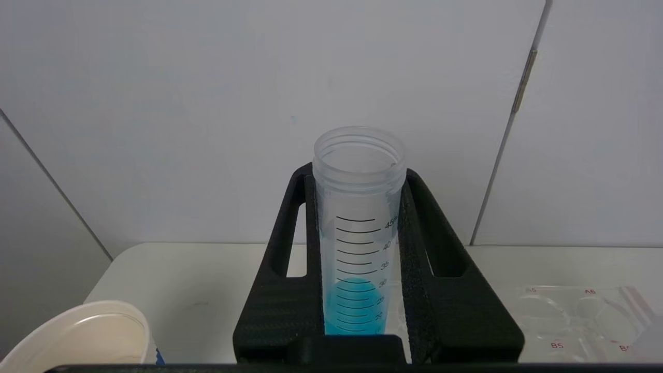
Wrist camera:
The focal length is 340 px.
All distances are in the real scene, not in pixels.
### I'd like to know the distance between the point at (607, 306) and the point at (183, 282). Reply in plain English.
The direct distance between the point at (607, 306) and the point at (183, 282) works out to 38.3 cm.

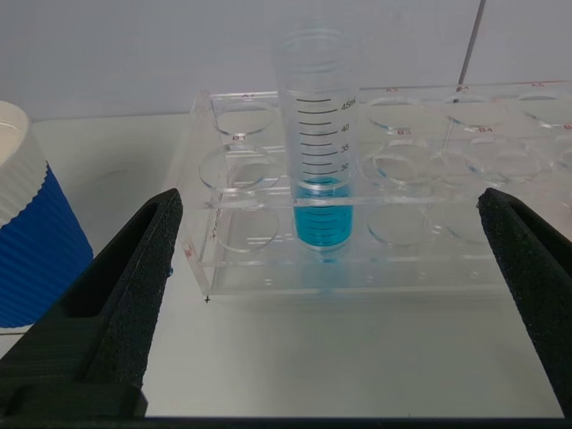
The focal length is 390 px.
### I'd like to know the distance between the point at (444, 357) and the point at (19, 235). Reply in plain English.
The direct distance between the point at (444, 357) and the point at (19, 235) works out to 19.5 cm.

